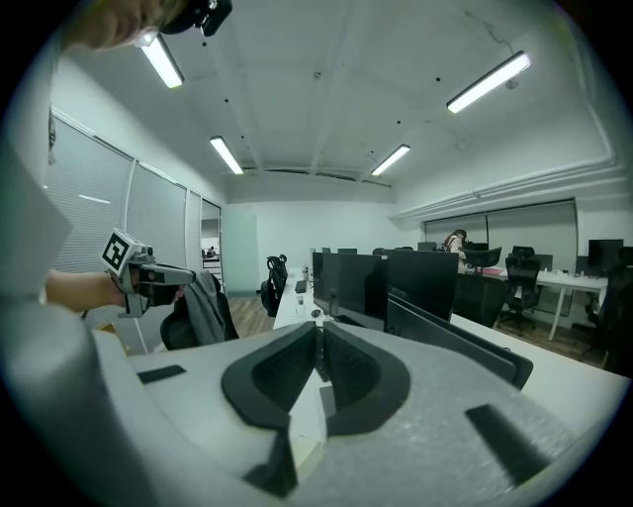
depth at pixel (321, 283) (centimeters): 94.3
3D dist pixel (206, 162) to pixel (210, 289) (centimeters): 344.4
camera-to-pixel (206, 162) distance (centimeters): 257.2
